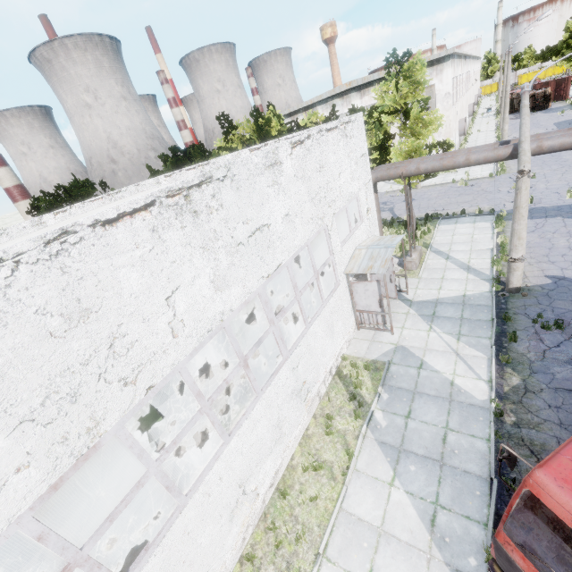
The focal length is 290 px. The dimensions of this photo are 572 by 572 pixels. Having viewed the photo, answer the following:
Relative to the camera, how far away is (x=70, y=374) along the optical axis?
3850mm

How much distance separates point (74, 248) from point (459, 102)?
146 feet

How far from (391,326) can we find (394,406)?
3.38 metres

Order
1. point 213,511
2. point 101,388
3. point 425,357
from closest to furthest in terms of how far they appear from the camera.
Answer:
point 101,388
point 213,511
point 425,357

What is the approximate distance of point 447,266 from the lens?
14719 mm

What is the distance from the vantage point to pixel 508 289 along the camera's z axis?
11.8 m

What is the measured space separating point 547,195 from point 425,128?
32.7ft

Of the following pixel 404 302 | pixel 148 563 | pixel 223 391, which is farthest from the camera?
pixel 404 302

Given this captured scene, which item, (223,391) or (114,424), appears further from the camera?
(223,391)

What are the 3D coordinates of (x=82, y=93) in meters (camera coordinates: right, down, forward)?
(-56.08, -53.12, 78.88)

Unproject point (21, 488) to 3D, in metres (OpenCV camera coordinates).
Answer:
(-3.22, 2.47, 3.49)

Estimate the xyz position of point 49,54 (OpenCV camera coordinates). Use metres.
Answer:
(-61.27, -59.88, 74.12)

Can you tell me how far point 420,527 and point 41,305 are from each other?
27.5ft

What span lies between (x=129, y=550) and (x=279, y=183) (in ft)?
34.1

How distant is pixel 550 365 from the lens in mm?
8648

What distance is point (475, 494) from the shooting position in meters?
6.55

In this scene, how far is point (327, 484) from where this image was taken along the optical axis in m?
7.60

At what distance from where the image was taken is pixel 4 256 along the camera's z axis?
10.8 ft

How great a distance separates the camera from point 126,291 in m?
4.41

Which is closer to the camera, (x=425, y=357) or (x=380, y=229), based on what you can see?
(x=425, y=357)

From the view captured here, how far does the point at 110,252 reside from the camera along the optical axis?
13.8 feet

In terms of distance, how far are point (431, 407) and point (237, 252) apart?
7.35 metres
